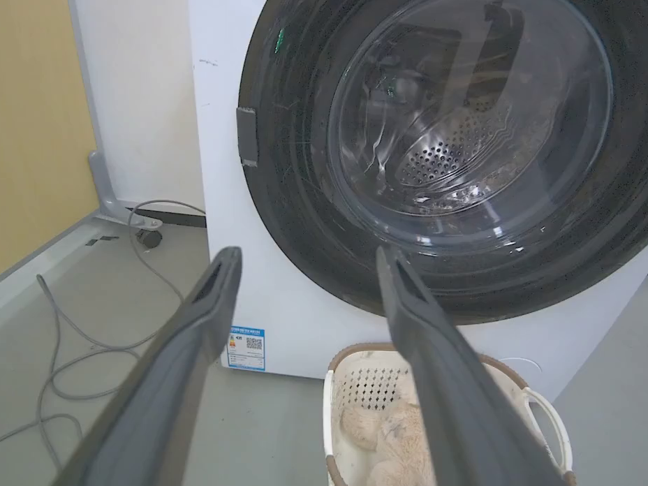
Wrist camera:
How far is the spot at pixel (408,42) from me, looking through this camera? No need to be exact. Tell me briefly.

Depth: 0.36 m.

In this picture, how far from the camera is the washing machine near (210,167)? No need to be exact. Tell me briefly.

Roughly 0.42 m.

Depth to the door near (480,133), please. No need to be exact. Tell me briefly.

0.42 m.

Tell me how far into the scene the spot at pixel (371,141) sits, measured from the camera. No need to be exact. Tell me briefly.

About 0.43 m.

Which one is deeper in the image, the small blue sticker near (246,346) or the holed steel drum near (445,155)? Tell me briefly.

That's the small blue sticker.

